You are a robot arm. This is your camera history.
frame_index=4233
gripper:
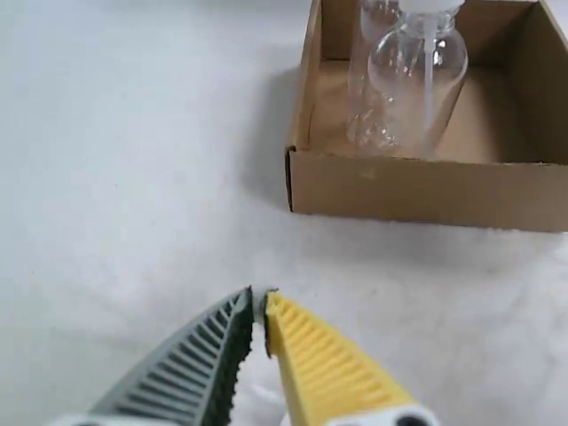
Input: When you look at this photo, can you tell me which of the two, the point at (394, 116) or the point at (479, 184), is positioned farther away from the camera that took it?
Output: point at (394, 116)
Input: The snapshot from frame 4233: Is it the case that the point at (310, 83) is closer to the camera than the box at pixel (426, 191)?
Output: No
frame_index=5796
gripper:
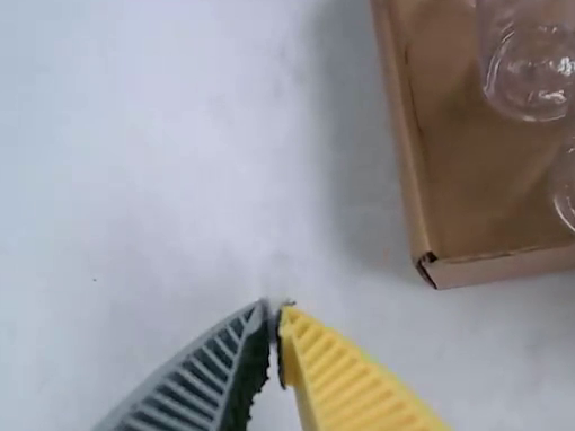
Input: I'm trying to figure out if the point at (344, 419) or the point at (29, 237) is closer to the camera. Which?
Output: point at (344, 419)
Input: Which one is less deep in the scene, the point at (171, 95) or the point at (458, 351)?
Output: point at (458, 351)
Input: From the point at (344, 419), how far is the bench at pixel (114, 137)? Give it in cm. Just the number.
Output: 19.4
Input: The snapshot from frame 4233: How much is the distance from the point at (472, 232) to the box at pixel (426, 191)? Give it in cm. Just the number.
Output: 4.3
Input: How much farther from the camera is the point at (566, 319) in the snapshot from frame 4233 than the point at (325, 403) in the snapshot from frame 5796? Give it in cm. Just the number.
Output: 11.0
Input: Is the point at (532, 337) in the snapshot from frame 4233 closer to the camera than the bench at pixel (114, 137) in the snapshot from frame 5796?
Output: Yes
